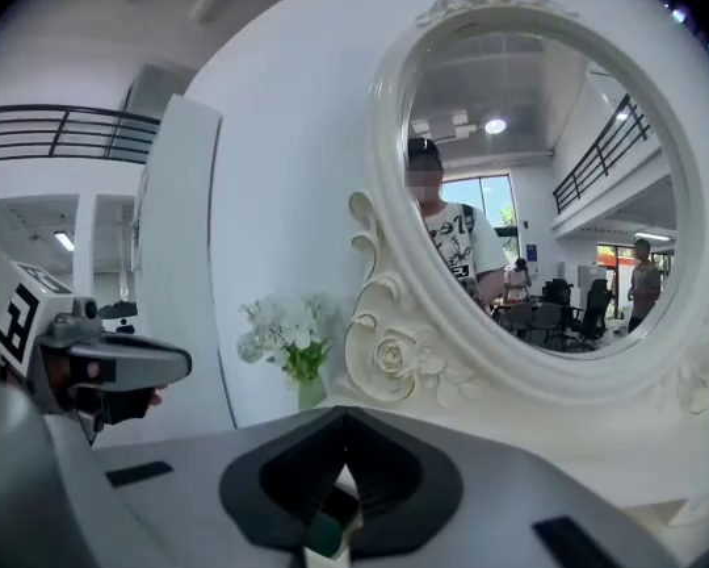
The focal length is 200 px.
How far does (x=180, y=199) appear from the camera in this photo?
562 millimetres

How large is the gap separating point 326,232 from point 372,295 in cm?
16.6

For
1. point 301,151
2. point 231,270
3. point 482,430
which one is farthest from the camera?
point 231,270

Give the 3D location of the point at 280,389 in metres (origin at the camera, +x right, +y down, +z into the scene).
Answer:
(-0.199, 0.281, 0.464)

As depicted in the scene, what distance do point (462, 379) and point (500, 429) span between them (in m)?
0.091

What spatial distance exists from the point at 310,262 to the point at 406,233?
214 millimetres

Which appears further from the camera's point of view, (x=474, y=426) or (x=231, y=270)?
(x=231, y=270)

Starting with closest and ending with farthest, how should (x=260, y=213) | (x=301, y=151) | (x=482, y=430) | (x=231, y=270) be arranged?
(x=482, y=430) → (x=301, y=151) → (x=260, y=213) → (x=231, y=270)

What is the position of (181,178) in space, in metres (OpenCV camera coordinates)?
(-0.633, -0.418, 0.560)

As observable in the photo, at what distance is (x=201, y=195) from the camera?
63.0 cm

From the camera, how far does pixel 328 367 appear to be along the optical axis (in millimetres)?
327

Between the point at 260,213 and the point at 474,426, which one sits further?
the point at 260,213

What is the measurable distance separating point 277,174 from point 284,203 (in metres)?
0.090

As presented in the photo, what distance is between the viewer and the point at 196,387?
55.6 centimetres

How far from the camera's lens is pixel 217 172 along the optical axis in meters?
0.639

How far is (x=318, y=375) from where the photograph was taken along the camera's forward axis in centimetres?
31.9

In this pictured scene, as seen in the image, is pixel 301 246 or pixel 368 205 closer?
pixel 368 205

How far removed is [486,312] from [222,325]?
767 millimetres

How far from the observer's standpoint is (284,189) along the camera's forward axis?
0.429 meters

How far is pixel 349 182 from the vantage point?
34.1cm

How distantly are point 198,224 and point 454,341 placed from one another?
0.870m

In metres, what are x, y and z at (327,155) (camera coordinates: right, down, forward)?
(-0.051, -0.256, 0.364)

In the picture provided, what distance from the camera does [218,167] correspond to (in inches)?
25.01
